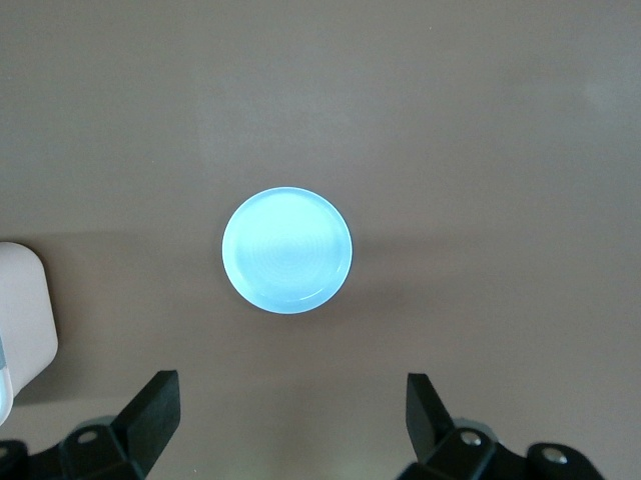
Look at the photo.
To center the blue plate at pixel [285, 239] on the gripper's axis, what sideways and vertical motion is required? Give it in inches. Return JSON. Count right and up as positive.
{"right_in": -1.5, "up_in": 0.6}
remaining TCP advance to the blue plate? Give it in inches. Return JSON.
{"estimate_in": 16.1}
